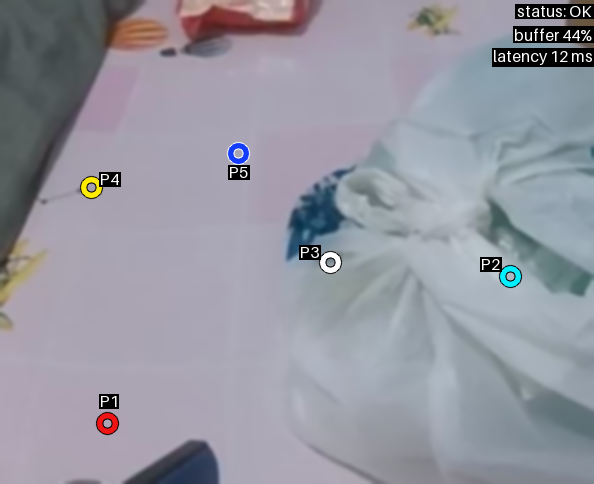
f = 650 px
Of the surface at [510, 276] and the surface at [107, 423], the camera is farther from the surface at [107, 423].
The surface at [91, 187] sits 41.3 centimeters from the camera.
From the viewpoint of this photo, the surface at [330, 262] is 29.2 centimeters away.
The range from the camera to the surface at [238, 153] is 42.9 centimeters.
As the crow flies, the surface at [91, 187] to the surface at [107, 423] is 17.5 centimeters.
